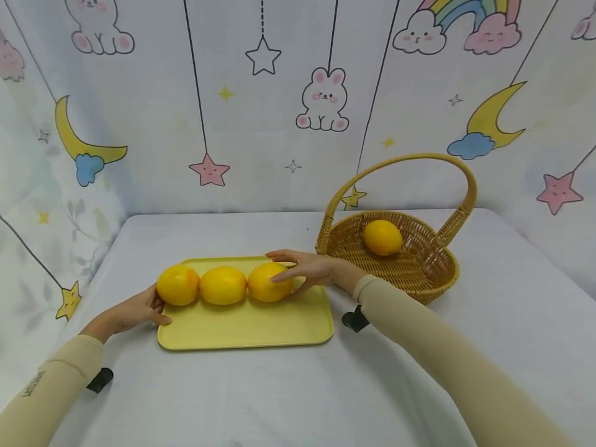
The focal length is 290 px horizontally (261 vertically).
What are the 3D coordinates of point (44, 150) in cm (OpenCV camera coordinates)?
(-43.6, -14.0, 45.7)

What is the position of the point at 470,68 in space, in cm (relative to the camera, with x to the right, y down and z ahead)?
(34.4, -34.6, 63.2)

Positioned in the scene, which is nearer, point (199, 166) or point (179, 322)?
point (179, 322)

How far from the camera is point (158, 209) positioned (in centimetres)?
76.2

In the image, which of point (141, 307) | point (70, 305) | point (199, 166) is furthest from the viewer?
point (199, 166)

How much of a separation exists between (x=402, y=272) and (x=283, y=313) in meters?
0.280

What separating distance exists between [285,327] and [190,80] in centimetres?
55.9

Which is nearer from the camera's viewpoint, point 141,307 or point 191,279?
point 141,307

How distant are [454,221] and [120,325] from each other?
2.024ft

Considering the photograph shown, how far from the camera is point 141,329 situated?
489 mm

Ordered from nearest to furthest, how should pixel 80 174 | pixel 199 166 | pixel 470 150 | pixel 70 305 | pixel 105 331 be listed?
1. pixel 105 331
2. pixel 70 305
3. pixel 80 174
4. pixel 199 166
5. pixel 470 150

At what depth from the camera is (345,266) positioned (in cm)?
46.2

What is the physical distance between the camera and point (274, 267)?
1.836 feet

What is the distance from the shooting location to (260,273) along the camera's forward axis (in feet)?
1.752

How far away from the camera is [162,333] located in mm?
485

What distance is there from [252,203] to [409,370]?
0.546 meters

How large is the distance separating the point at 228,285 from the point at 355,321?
0.221 m

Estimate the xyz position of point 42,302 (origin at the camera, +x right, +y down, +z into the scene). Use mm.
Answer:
(-409, 141, 425)

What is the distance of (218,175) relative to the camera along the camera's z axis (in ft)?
2.355

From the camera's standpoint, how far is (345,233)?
0.692m

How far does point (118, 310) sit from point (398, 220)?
1.978ft

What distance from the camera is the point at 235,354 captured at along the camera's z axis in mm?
469

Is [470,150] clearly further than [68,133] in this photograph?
Yes
